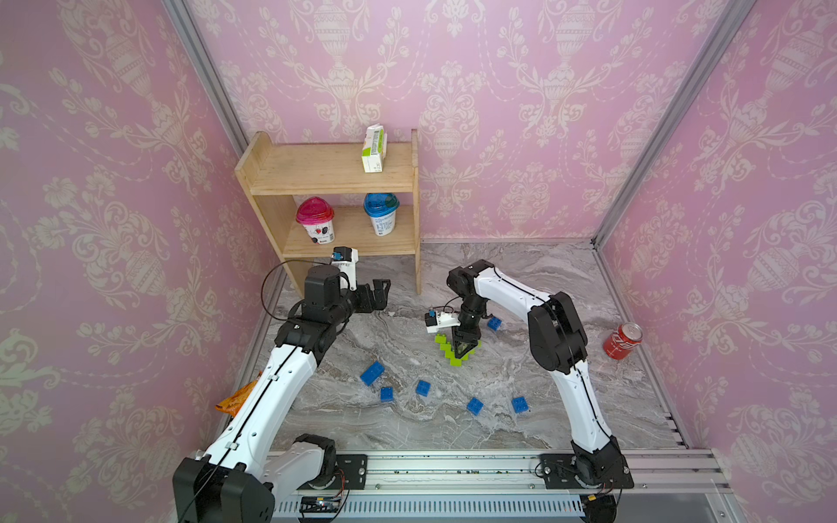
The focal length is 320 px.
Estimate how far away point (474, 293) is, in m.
0.76
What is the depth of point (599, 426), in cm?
63.9
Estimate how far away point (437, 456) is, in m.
0.79
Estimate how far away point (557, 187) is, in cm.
107.5
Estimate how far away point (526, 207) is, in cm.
114.2
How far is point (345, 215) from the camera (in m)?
1.01
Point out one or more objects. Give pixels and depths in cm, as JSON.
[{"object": "wooden two-tier shelf", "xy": [273, 187], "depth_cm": 74.0}, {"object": "blue lid yogurt cup", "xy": [382, 207], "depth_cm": 87.8}, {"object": "pink lid yogurt cup", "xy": [316, 213], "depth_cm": 84.7}, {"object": "blue small lego", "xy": [520, 405], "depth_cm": 83.5}, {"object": "blue small lego", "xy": [423, 388], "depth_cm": 86.3}, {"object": "blue small lego", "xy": [386, 393], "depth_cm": 85.5}]
